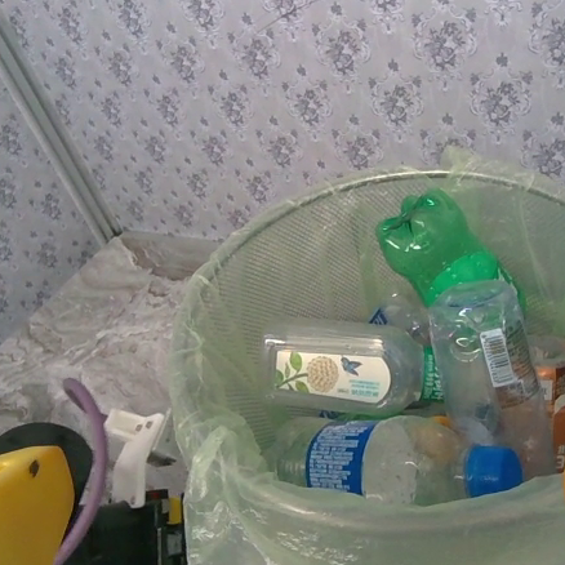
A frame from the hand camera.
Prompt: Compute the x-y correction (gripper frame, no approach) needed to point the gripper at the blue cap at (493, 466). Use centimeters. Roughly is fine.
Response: 9 centimeters to the right, then 11 centimeters down

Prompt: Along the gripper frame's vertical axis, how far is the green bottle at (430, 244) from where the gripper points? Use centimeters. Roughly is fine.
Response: 5 centimeters down

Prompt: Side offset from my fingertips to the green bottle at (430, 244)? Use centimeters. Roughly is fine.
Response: 8 centimeters to the right

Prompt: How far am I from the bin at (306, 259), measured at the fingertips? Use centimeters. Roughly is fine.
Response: 30 centimeters

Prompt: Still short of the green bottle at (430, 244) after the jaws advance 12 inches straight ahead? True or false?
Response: false

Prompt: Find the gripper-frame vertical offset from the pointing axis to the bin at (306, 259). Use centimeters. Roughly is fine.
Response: 8 centimeters down

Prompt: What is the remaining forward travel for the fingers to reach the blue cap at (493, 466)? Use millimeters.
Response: 110 millimeters

